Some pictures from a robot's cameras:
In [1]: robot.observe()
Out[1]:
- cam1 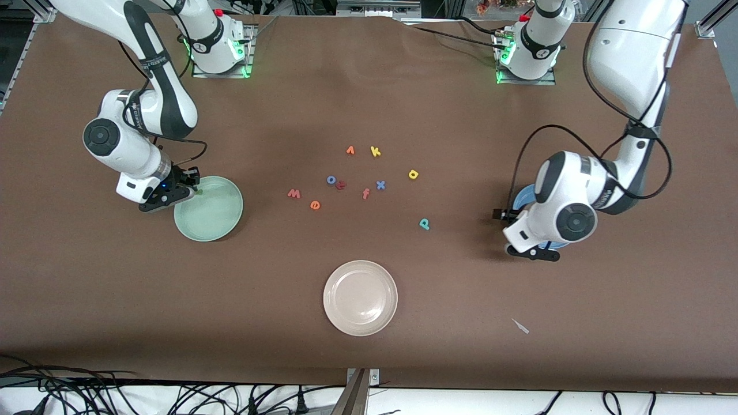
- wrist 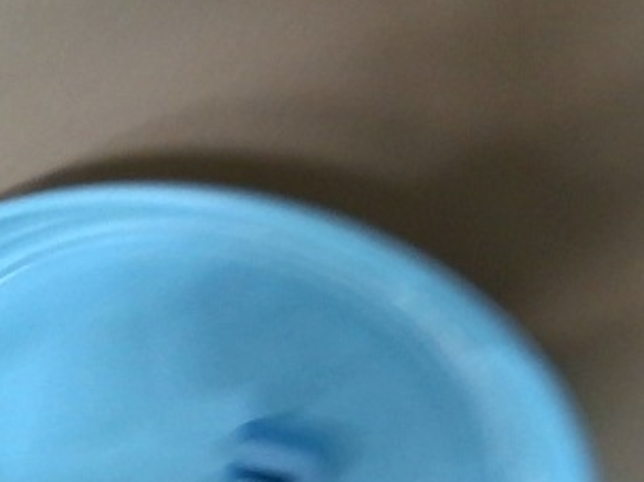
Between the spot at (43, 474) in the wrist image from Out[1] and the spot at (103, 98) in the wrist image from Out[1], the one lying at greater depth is the spot at (43, 474) in the wrist image from Out[1].
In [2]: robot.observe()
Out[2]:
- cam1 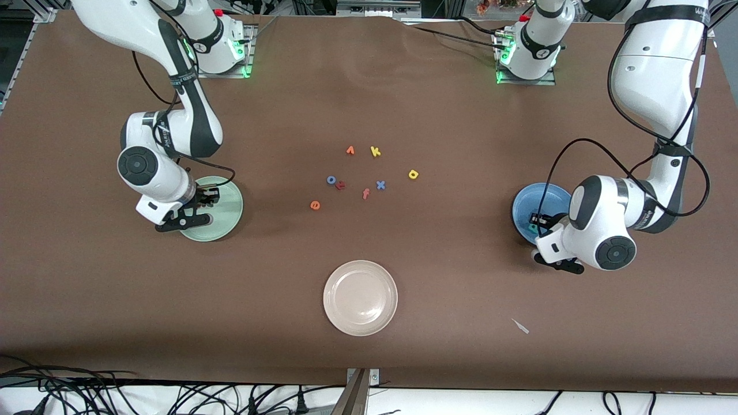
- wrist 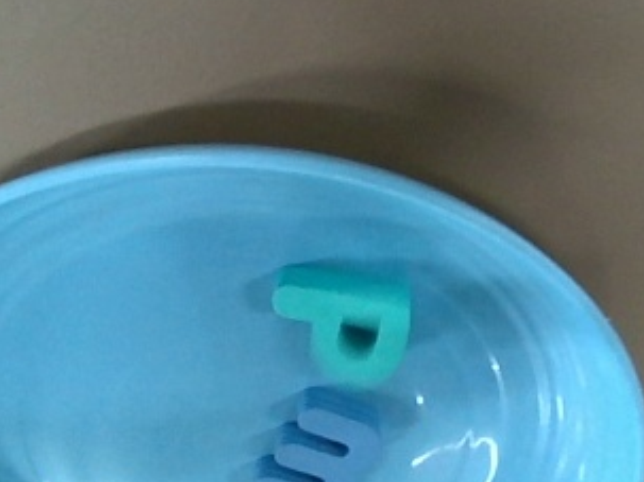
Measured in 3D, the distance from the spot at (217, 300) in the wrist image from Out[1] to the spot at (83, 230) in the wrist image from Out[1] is 1.3 in.
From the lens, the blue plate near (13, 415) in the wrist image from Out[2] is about 8.2 in away.
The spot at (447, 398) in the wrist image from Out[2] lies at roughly 8.1 in from the camera.
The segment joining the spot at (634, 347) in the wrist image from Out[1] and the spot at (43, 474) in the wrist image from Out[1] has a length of 6.1 in.
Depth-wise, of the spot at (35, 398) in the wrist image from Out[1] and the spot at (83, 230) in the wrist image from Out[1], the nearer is the spot at (83, 230) in the wrist image from Out[1].
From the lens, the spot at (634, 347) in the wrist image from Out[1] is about 7.7 in away.
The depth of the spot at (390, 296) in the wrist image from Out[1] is 7.1 in.
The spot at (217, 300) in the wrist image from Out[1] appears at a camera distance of 7.5 in.
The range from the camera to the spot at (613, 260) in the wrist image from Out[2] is 7.5 in.
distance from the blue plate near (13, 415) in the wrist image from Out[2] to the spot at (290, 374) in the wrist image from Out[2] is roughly 2.7 in
